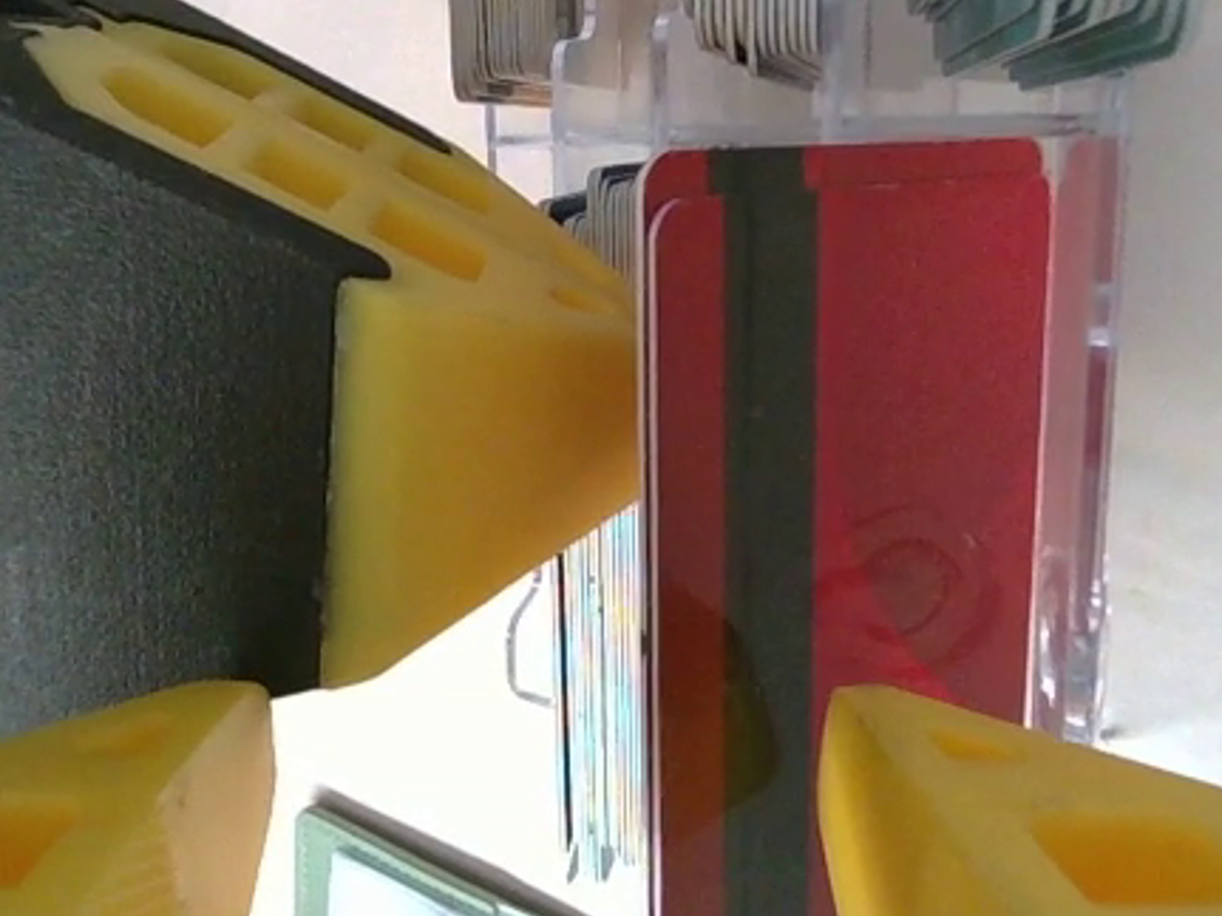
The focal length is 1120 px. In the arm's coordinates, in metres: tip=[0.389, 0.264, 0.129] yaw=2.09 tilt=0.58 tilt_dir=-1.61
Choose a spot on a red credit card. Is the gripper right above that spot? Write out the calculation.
Red credit card: at (846, 299)
Going straight down, the gripper lands at: (862, 434)
Gap right in the picture ≈ 0.020 m
Gap up in the picture ≈ 0.037 m
Picture right, in the arm's axes = (cos(yaw), sin(yaw)) = (cos(2.09), sin(2.09)) = (-0.496, 0.868)
Picture up, in the arm's axes = (-sin(yaw), cos(yaw)) = (-0.868, -0.496)
Move = gap right × picture right + gap up × picture up = 0.020 × (-0.496, 0.868) + 0.037 × (-0.868, -0.496) = (-0.042, -0.001) m
New position = tip + move = (0.389, 0.264) + (-0.042, -0.001) = (0.347, 0.263) m
Length of the move = √((-0.042)² + (-0.001)²) = 0.042 m
Lined up (within 0.02 m)? 0.042 ≥ 0.02, so no
